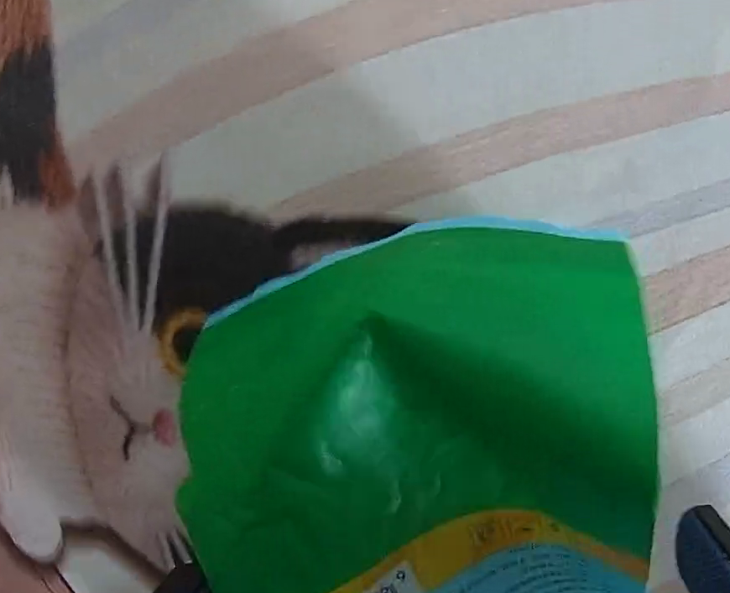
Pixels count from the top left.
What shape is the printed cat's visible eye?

Round

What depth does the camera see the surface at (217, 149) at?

16.4 cm.

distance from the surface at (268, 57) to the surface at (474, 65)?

It's about 6.9 cm.

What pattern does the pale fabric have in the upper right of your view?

Pinkish and grey stripes

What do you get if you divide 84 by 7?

12

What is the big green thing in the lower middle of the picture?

It looks like a plastic packet or wrapper.

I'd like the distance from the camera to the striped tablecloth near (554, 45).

Close to 16.1 cm.

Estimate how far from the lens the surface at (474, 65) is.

Approximately 16.2 cm.

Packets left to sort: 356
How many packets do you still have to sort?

There are 356 packets left to sort.

